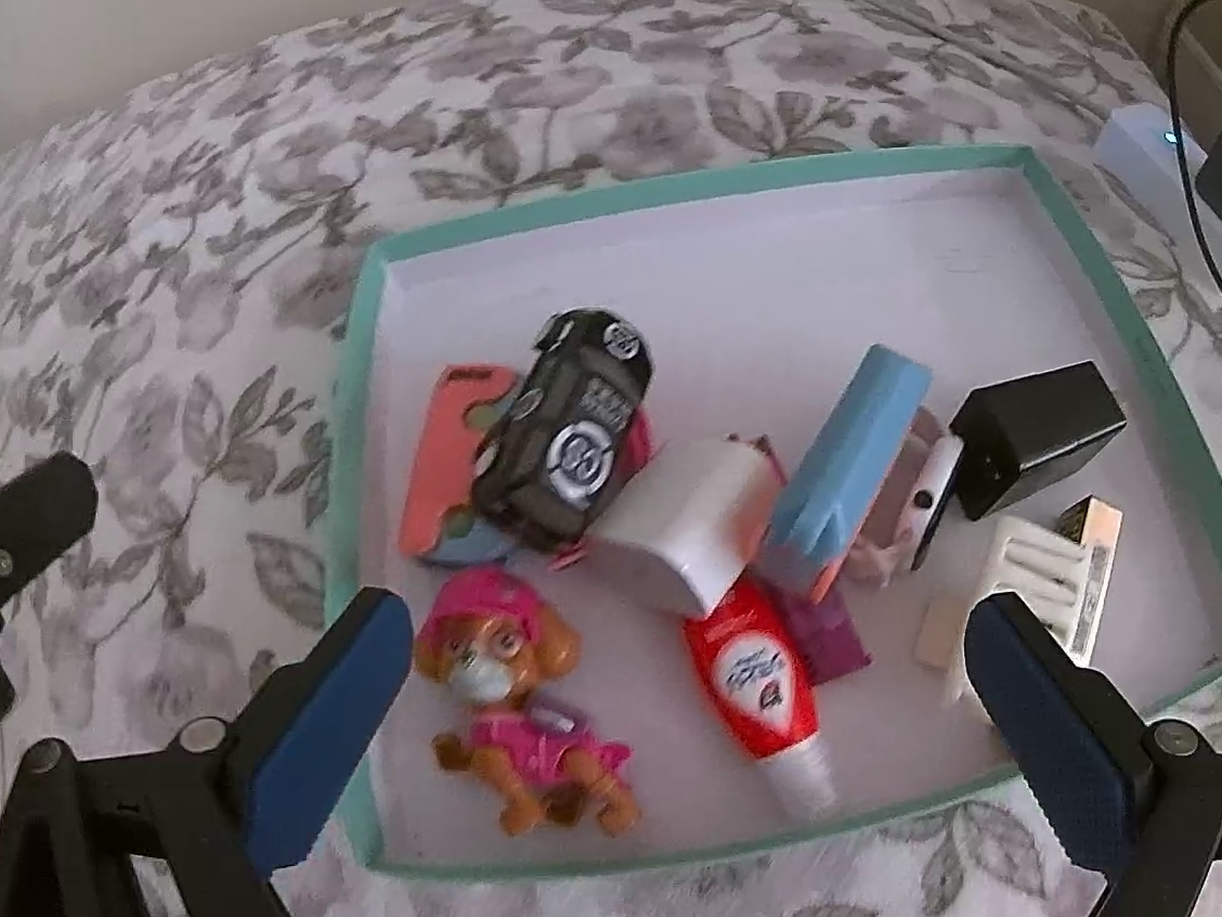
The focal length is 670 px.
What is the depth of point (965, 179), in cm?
26.9
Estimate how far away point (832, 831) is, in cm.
14.1
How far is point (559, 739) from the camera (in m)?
0.16
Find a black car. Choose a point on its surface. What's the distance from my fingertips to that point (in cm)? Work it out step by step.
Where the fingertips would meet: pixel (687, 582), depth ≈ 12.9 cm
Black car: pixel (547, 474), depth ≈ 16.3 cm
Forward = object depth - fingertip depth = 16.3 - 12.9 = 3.4 cm
Right of the fingertips ≈ -3.5 cm
Down from the fingertips ≈ -1.8 cm
Distance = sqrt(forward^2 + right^2 + down^2) = sqrt(3.4^2 + (-3.5)^2 + (-1.8)^2) = 5.2 cm
